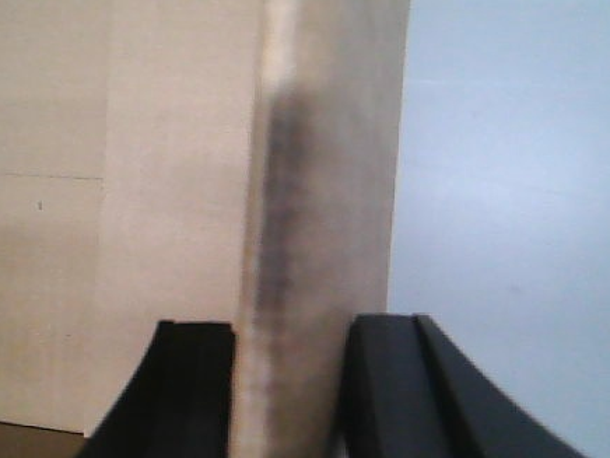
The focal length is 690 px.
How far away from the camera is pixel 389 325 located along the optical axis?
10.4 cm

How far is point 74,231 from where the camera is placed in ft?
1.16

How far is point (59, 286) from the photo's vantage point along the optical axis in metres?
0.35

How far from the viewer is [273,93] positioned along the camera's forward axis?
0.249 feet

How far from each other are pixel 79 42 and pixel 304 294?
0.31 metres

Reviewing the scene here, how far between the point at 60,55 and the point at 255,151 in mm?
310

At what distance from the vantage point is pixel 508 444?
3.02 inches

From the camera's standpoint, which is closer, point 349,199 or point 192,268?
point 349,199

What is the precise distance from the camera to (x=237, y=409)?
8.1cm

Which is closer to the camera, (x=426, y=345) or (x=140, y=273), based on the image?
(x=426, y=345)

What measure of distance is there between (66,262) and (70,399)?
0.220 ft

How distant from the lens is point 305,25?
0.08m

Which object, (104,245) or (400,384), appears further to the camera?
(104,245)

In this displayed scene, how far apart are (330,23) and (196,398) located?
0.05m

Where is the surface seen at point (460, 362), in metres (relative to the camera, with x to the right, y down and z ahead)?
(0.021, 0.018, 0.096)

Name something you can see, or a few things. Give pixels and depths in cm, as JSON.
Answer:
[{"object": "box", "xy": [6, 146], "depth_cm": 36.0}]

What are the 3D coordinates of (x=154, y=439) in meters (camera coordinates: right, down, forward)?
(-0.018, 0.025, 0.087)

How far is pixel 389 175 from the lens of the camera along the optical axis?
19.2cm
